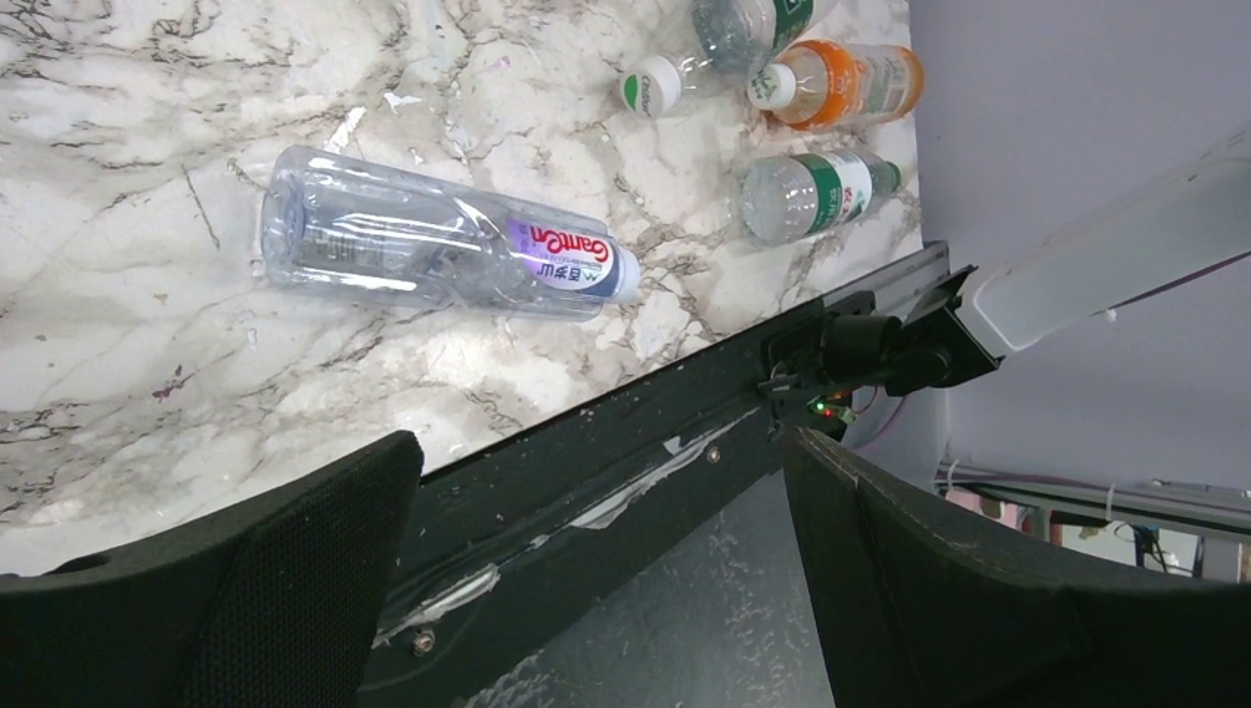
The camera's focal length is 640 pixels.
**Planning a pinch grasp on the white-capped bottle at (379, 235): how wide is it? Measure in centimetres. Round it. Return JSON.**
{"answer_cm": 6}

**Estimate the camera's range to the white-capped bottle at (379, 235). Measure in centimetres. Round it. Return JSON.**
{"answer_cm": 28}

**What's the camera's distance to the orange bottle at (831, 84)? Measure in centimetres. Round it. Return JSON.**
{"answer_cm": 46}

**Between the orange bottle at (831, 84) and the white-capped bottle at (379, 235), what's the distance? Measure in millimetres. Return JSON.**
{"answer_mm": 342}

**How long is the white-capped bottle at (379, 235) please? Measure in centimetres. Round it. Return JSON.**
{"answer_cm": 18}

